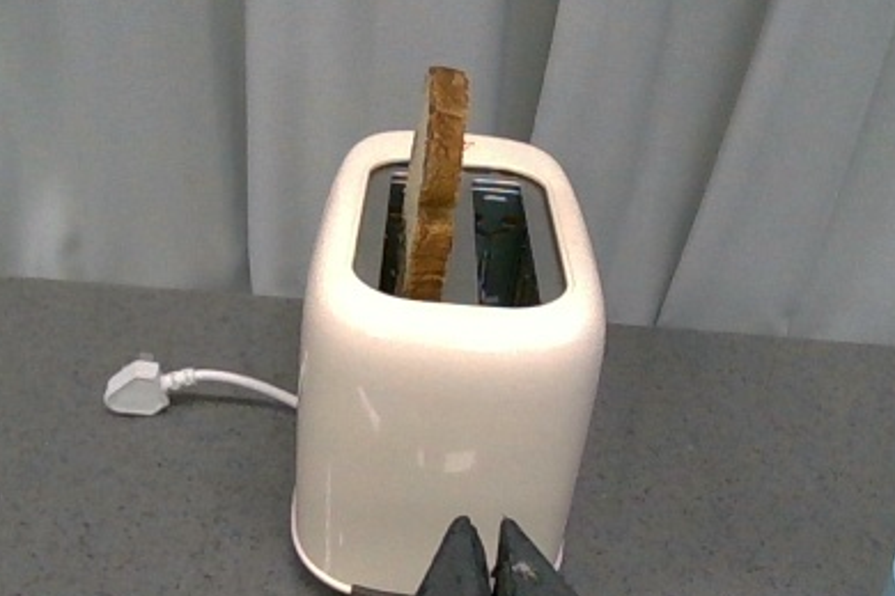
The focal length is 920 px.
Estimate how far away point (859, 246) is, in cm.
64.2
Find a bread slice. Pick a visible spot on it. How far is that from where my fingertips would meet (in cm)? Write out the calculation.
Where the fingertips would meet: at (479, 551), depth ≈ 10.2 cm
Bread slice: at (437, 163), depth ≈ 34.5 cm
Forward = object depth − fingertip depth = 34.5 − 10.2 = 24.3 cm
Right of the fingertips ≈ 0.9 cm
Down from the fingertips ≈ -10.2 cm
Total distance = √(forward² + right² + down²) = √(24.3² + 0.9² + (-10.2)²) = 26.4 cm
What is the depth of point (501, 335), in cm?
35.5
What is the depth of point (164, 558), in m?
0.466
